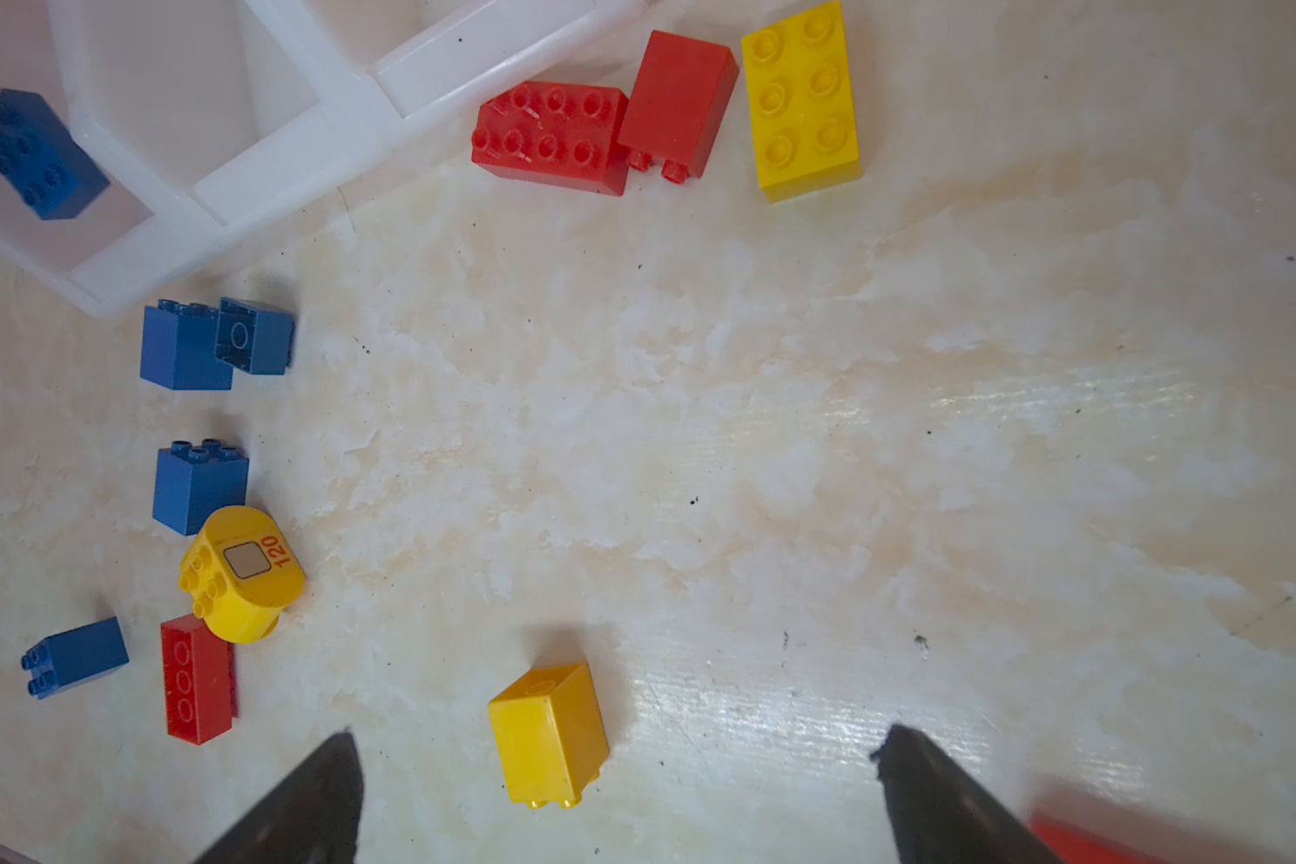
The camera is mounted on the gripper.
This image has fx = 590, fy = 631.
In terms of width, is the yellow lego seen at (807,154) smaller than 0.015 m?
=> no
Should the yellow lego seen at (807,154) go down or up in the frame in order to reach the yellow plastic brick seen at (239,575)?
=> down
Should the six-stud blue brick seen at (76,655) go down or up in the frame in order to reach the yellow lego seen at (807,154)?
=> up
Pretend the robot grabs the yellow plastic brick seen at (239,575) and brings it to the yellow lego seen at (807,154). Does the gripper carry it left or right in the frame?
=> right
